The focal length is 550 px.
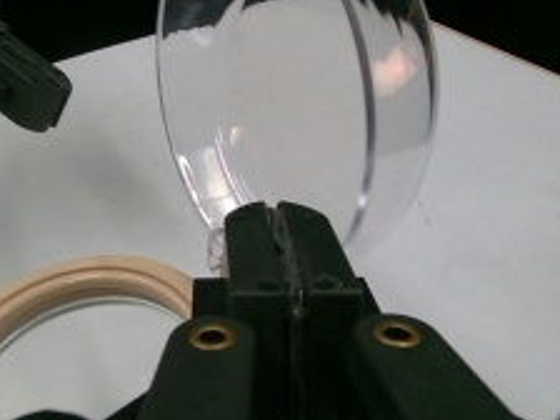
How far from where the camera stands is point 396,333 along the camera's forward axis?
74 mm

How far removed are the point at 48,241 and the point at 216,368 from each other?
25.9cm

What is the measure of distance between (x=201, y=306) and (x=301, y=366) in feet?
0.062

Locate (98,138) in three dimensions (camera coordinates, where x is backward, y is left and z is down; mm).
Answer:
(-369, 127, -50)

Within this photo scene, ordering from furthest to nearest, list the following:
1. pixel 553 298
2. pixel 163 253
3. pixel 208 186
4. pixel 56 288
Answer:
pixel 163 253 > pixel 553 298 > pixel 208 186 > pixel 56 288

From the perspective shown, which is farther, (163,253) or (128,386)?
(163,253)

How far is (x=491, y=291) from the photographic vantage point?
0.260 m

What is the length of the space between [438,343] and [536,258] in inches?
9.01

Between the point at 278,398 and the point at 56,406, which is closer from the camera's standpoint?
the point at 278,398

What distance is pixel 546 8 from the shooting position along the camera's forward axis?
1.484m

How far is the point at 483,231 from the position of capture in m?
0.291

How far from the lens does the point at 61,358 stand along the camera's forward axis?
23.7 centimetres

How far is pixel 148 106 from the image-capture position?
40.0 cm

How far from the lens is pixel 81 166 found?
344 millimetres

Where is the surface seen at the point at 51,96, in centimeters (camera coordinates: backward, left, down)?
(-22.0, 9.6, -4.8)

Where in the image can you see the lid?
(298, 73)

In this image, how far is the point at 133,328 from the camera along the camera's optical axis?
0.818 ft
